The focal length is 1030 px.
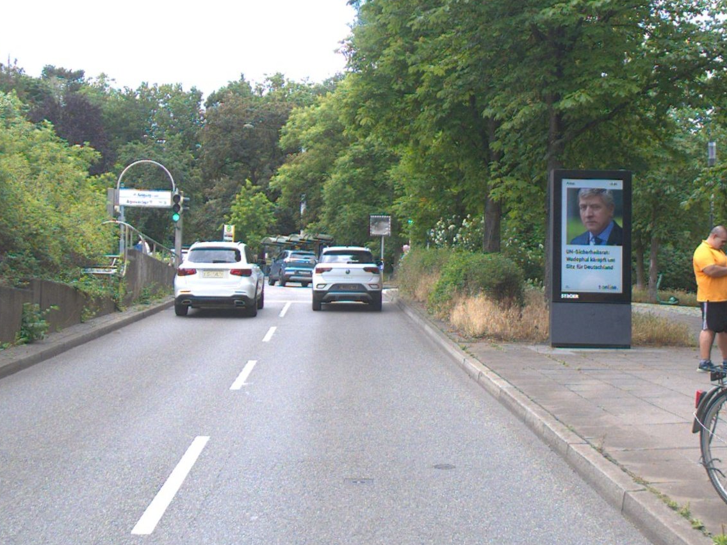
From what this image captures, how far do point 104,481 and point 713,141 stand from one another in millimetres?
32725

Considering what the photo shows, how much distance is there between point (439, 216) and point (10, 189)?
19974 millimetres

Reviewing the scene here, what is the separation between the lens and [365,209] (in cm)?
5532

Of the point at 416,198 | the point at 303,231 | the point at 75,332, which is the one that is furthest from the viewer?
the point at 303,231

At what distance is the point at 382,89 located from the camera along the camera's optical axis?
2413cm

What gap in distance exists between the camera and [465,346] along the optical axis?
15592mm

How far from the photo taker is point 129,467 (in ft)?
24.8

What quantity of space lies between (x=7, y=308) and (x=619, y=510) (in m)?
10.1

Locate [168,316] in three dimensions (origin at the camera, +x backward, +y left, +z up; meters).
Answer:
(-23.67, 4.46, -0.96)

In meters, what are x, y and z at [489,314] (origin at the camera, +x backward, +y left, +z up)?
(-17.15, -2.09, -0.65)

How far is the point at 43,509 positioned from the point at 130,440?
2.18 m

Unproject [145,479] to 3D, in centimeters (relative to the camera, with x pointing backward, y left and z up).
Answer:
(-714, 150, -136)

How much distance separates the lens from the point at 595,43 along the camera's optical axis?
673 inches

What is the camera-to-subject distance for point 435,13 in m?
16.5

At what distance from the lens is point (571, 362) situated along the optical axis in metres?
13.6

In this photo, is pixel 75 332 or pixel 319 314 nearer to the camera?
pixel 75 332

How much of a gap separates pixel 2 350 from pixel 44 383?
212 cm

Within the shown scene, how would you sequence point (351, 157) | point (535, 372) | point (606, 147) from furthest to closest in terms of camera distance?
1. point (351, 157)
2. point (606, 147)
3. point (535, 372)

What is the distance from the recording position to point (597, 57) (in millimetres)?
16701

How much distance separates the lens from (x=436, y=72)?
20.7 metres

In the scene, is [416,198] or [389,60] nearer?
[389,60]

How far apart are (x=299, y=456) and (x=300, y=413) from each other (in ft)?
6.82

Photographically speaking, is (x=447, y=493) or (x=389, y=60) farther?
(x=389, y=60)
